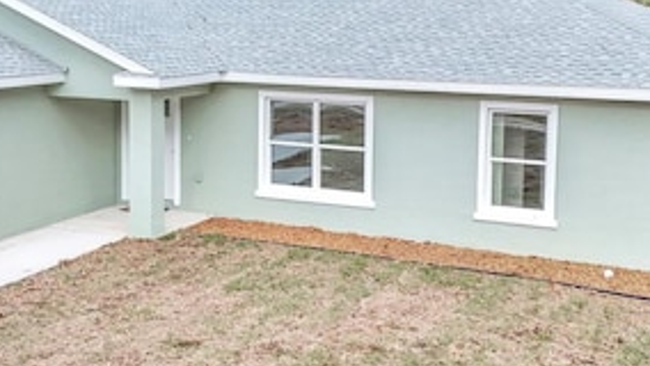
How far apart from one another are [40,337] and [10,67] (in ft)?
15.0

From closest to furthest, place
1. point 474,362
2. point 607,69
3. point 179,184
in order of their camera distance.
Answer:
1. point 474,362
2. point 607,69
3. point 179,184

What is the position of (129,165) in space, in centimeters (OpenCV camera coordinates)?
(-294, -26, 1268)

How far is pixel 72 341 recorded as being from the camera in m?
8.00

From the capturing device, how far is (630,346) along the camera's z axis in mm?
8472

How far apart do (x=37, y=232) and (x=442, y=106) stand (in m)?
5.83

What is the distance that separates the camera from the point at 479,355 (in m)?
8.08

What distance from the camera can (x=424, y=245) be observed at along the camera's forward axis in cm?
1159

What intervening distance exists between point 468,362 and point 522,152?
4138 millimetres

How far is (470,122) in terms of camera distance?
36.9 feet

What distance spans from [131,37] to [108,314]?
5.10 m

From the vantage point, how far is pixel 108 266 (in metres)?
10.4

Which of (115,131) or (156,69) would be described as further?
(115,131)

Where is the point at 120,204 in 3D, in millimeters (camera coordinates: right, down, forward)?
(-3294, 350, 13581)

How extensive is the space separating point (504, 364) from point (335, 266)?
3.26 metres

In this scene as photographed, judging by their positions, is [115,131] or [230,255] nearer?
[230,255]

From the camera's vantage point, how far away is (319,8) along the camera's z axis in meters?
14.1

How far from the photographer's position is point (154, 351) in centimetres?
784

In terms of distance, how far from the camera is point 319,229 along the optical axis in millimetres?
12287

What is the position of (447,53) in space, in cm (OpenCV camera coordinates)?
(163, -175, 1170)

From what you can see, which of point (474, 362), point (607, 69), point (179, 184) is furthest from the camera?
point (179, 184)

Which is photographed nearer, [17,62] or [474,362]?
[474,362]

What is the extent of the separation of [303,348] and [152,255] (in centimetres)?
352
